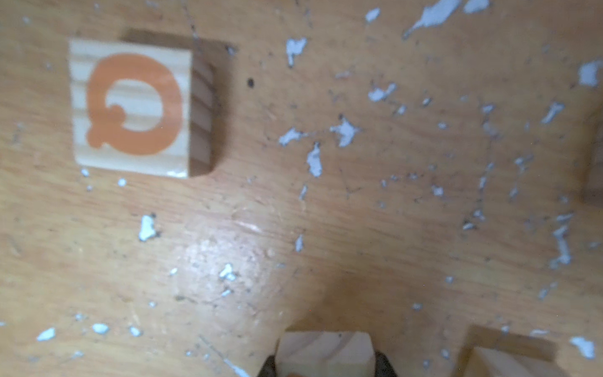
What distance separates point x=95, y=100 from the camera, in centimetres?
It's 7.4 centimetres away.
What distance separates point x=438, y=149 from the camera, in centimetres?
It's 8.3 centimetres away.
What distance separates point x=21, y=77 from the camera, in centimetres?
It's 8.8 centimetres away.
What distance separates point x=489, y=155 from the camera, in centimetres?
It's 8.2 centimetres away.
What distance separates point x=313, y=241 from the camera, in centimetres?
It's 8.8 centimetres away.
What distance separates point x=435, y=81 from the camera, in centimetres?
It's 8.1 centimetres away.
